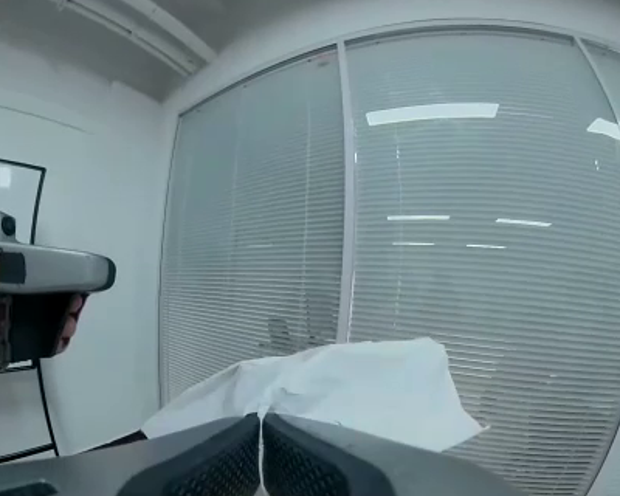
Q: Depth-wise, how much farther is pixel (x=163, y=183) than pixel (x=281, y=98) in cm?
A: About 26.9cm.
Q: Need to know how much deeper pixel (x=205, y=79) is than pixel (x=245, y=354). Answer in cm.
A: About 49.2cm.
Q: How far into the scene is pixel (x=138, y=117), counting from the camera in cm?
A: About 127.8cm.
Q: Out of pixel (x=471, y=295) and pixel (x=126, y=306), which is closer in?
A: Pixel (x=471, y=295).
